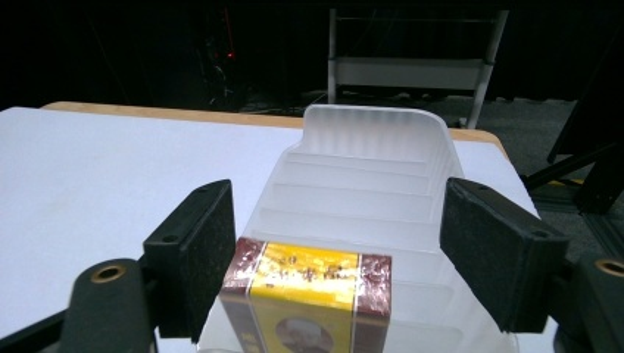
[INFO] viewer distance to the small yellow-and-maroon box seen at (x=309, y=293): 11 centimetres
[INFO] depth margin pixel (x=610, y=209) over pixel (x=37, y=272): 100 centimetres
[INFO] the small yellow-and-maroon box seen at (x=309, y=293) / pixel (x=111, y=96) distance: 159 centimetres
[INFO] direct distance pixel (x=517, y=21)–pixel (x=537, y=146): 73 centimetres
